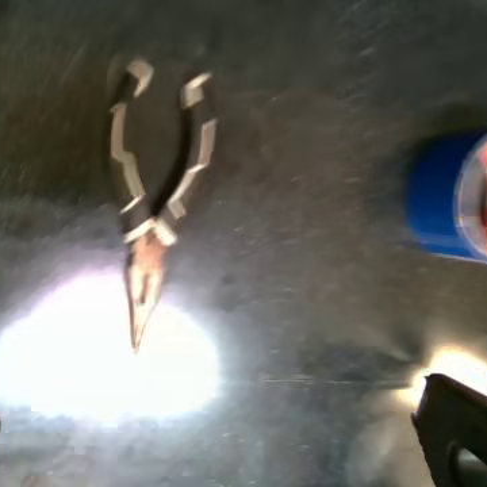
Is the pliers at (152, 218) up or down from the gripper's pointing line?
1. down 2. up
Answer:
1
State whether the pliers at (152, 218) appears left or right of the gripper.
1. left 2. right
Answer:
1
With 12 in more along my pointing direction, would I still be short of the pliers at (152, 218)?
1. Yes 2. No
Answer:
2
